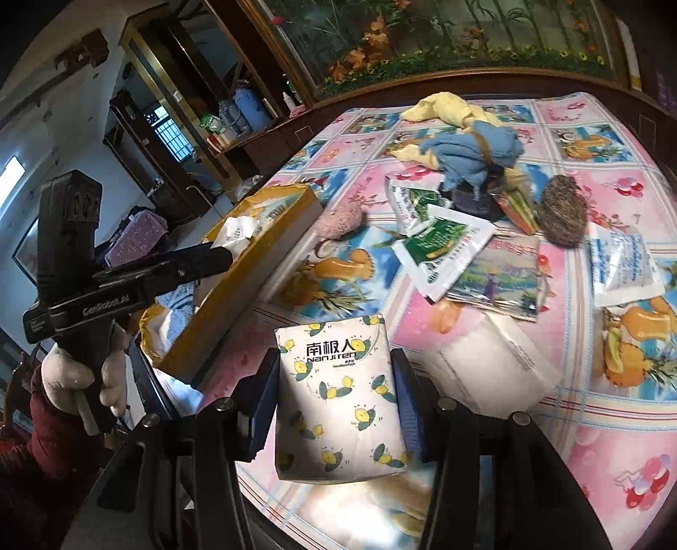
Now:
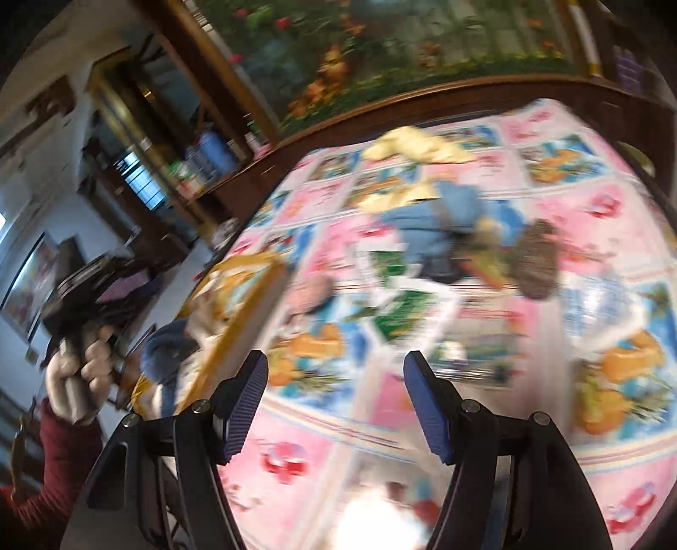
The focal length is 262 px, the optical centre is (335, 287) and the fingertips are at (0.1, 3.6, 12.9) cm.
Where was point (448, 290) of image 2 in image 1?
[480, 222]
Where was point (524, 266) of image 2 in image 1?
[555, 209]
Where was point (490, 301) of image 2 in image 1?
[520, 239]
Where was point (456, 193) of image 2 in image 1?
[496, 129]
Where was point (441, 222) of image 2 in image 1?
[480, 151]
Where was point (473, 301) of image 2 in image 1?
[503, 236]
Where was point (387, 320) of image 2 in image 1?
[420, 244]
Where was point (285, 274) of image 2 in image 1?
[317, 206]
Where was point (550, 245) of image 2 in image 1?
[579, 199]
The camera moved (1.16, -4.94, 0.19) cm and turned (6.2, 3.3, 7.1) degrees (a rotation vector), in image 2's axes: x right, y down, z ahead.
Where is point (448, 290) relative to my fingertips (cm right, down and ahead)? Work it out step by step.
In image 1: (480, 222)
Lens distortion: too large to triangulate
Depth: about 19.7 cm
Right of the camera: about 9.1 cm
Down from the camera: about 0.2 cm
Offset = (right, down, depth) - fingertips = (9.1, 0.2, 19.7) - (0.1, 3.6, 12.9) = (9.0, -3.4, 6.8) cm
Between the fingers? no
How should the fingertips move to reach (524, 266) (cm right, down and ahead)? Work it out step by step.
In image 1: (555, 209)
Lens distortion: too large to triangulate
Depth: about 15.8 cm
Right of the camera: about 14.2 cm
Down from the camera: about -1.6 cm
Offset = (right, down, depth) - fingertips = (14.2, -1.6, 15.8) - (0.1, 3.6, 12.9) = (14.1, -5.2, 2.9) cm
Between the fingers? no
